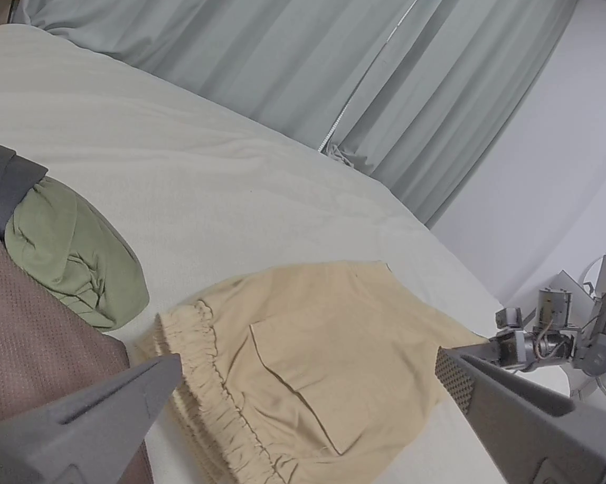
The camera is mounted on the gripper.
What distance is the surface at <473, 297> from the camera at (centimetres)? It's about 80.4 cm away.
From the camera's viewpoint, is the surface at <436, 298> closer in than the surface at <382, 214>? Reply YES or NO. YES
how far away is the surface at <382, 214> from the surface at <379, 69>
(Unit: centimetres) I get 75.6 cm.
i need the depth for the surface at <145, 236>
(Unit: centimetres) It's roughly 26.5 cm from the lens.
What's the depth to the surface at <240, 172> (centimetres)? It's about 54.0 cm away.
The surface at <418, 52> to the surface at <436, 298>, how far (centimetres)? It's about 123.4 cm.
